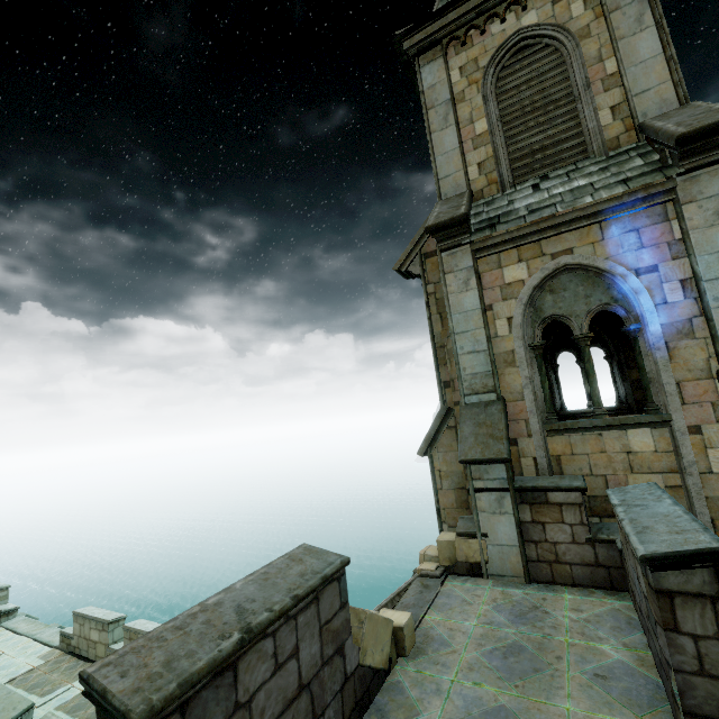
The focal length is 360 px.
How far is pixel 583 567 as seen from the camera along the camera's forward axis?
5.99 m

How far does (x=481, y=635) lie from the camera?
505 centimetres

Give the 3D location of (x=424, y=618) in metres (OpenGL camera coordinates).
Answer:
(1.01, -4.05, -5.62)

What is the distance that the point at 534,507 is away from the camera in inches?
253

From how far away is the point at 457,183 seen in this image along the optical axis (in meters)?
8.98

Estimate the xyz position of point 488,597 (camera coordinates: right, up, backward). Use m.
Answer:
(2.16, -3.99, -6.04)

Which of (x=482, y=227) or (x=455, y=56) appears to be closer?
(x=482, y=227)

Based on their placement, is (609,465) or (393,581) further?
(393,581)

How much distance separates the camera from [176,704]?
2.28 meters

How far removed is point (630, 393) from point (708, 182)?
7019mm

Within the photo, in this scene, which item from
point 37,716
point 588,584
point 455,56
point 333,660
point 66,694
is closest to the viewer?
point 333,660

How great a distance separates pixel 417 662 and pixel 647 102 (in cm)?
1063

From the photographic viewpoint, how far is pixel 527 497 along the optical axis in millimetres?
6480

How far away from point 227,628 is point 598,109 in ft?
35.2

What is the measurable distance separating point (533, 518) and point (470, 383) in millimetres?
2711

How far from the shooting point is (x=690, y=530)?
11.6ft

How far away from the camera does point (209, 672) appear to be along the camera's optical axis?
2.47 meters

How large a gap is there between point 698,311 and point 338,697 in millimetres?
7545

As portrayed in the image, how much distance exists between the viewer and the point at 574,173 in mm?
7500

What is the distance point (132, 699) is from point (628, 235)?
28.7 ft

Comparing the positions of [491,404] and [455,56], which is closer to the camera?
[491,404]

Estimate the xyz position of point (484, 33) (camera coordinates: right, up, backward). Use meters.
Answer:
(3.12, 8.13, -8.96)

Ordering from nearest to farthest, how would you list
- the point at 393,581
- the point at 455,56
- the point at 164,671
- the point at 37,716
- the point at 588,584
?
the point at 164,671, the point at 588,584, the point at 455,56, the point at 37,716, the point at 393,581
